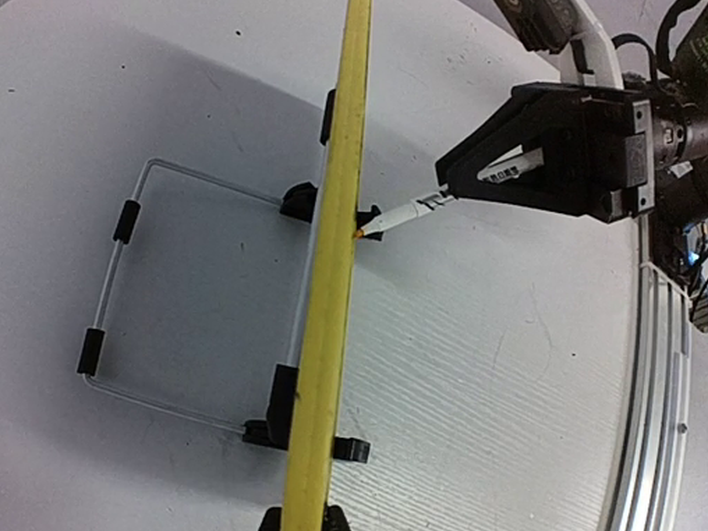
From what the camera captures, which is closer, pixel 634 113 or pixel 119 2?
pixel 634 113

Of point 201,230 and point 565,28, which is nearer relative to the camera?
point 565,28

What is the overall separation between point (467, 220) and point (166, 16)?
0.325 m

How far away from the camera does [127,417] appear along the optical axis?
237 millimetres

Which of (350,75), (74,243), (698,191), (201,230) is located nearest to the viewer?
(350,75)

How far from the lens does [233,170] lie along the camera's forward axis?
1.075 ft

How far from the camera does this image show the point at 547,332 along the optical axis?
38.0cm

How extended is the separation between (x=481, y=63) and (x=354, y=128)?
1.624 feet

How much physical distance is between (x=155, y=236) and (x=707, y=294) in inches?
24.86

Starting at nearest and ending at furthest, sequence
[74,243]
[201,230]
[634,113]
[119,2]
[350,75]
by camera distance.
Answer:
[350,75], [634,113], [74,243], [201,230], [119,2]

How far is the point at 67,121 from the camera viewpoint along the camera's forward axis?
11.52 inches

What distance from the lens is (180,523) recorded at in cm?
22.4

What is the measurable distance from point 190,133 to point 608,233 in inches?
17.03

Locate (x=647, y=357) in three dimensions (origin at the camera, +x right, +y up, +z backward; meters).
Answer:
(0.300, -0.089, -0.414)

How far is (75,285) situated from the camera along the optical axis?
0.254m

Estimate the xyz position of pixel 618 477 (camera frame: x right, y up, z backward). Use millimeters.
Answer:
(241, -185, -352)

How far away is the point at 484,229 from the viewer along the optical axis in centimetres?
39.7

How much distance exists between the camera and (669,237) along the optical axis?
0.506 meters

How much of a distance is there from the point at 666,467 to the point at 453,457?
9.99 inches

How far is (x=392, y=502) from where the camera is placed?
27.5 centimetres

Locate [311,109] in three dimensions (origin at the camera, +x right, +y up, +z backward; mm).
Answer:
(-34, 130, -379)

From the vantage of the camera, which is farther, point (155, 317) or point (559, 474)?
point (559, 474)

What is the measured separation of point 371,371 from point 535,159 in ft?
0.546
